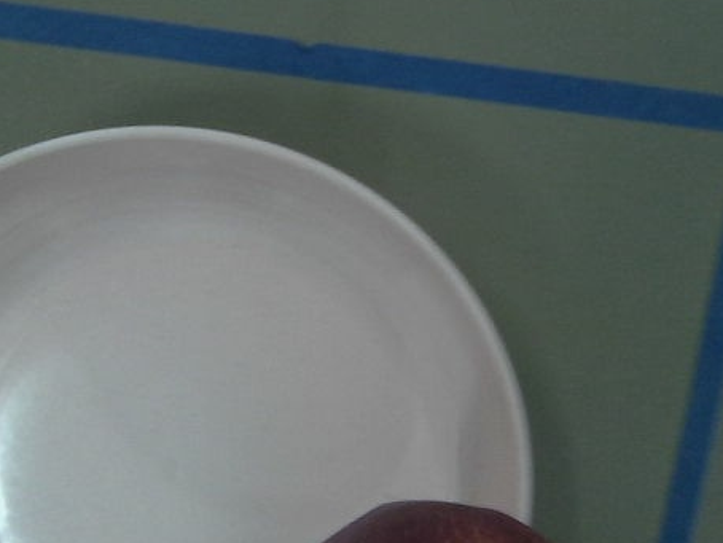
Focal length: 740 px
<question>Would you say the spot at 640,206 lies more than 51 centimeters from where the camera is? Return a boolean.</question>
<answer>False</answer>
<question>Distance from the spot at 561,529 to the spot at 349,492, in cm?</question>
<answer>The spot at 349,492 and the spot at 561,529 are 6.8 centimeters apart.</answer>
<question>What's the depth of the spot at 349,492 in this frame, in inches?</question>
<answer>From where the picture was taken, the spot at 349,492 is about 8.7 inches away.</answer>
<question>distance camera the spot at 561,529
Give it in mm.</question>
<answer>Along the camera's viewing axis, the spot at 561,529 is 231 millimeters out.</answer>
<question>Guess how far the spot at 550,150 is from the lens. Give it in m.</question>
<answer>The distance between the lens and the spot at 550,150 is 0.214 meters.</answer>
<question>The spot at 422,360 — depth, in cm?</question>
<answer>The spot at 422,360 has a depth from the camera of 21.2 centimeters.</answer>
